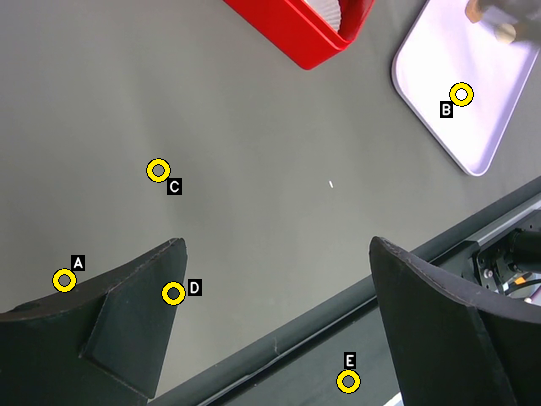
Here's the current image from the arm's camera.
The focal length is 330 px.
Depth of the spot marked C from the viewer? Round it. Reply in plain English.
The depth is 28 centimetres.
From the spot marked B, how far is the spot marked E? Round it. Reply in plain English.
40 centimetres or so.
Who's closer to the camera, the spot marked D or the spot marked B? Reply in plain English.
The spot marked D is in front.
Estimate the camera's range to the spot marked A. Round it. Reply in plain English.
About 25 centimetres.
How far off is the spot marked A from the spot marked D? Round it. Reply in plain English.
Just about 17 centimetres.
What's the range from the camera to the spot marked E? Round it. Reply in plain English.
37 centimetres from the camera.
